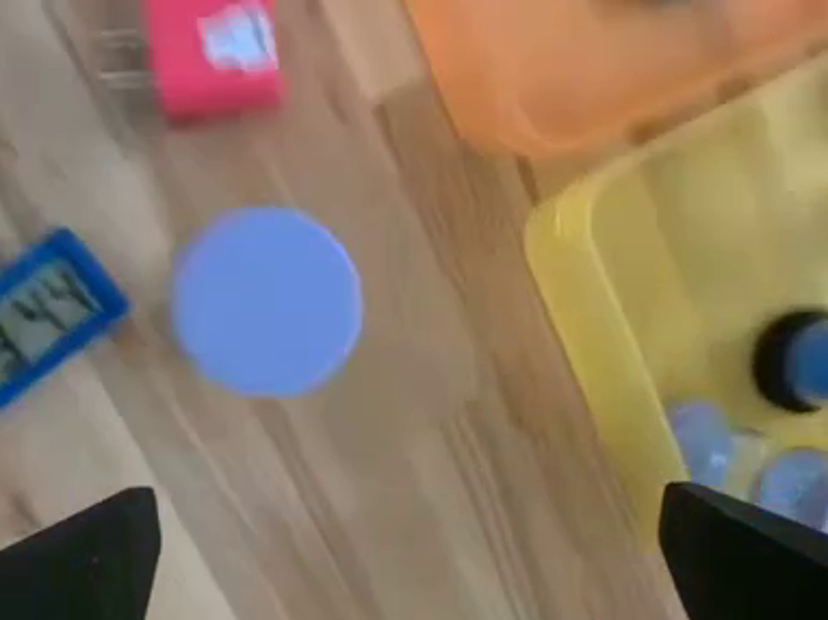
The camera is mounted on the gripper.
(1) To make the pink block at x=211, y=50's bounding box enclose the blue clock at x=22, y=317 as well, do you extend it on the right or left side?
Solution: Left
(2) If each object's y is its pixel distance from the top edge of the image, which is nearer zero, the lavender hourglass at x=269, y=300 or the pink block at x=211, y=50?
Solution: The pink block
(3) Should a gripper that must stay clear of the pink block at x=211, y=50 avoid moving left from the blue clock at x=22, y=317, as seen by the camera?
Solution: No
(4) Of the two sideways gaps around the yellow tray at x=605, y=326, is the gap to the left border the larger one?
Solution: Yes
